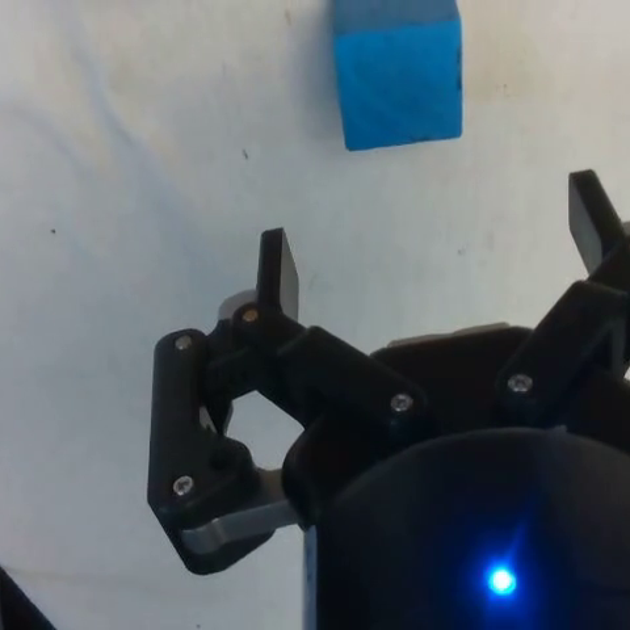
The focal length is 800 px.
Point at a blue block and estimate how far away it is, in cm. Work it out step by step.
Position in the image: (397, 46)
Opposite edges: (337, 75), (461, 75)
Span in pixels = 461 - 337 = 124 px
Physical span ≈ 4.7 cm
Distance = focal length · physical span / span in pixels = 800 · 4.7 / 124 = 30.3 cm
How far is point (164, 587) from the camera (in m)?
0.645
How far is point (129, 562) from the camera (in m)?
0.622
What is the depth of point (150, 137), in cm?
38.2
